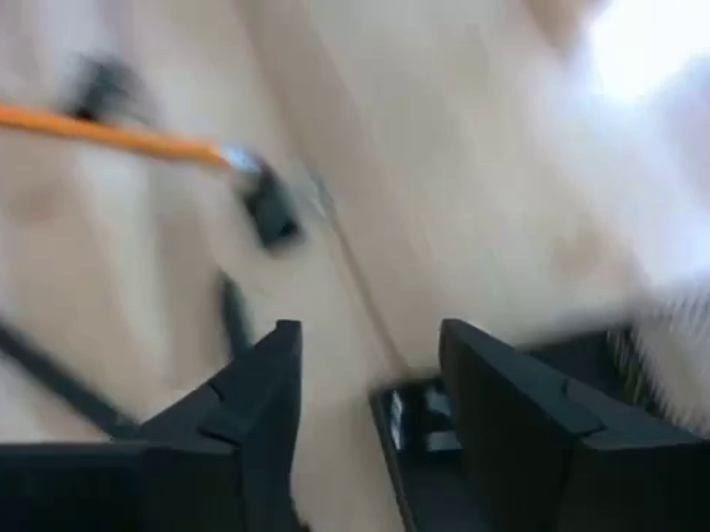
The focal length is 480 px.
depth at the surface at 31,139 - 21.9 cm
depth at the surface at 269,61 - 24.4 cm
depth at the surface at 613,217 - 23.6 cm
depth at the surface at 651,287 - 22.7 cm
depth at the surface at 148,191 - 21.7 cm
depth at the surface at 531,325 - 21.6 cm
